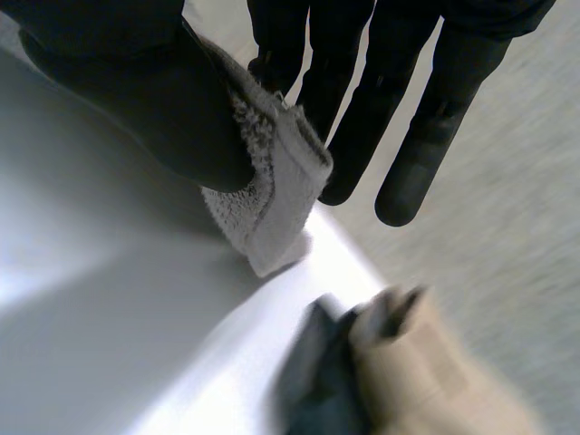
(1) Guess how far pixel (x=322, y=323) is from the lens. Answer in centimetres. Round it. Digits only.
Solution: 35
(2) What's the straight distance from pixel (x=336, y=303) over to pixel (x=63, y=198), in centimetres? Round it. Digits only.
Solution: 32
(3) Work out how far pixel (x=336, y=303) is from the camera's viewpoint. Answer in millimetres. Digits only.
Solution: 451
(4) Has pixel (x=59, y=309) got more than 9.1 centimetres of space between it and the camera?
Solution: yes
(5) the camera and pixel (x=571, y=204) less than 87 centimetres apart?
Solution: yes
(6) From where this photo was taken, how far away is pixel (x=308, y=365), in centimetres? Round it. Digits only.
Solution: 28
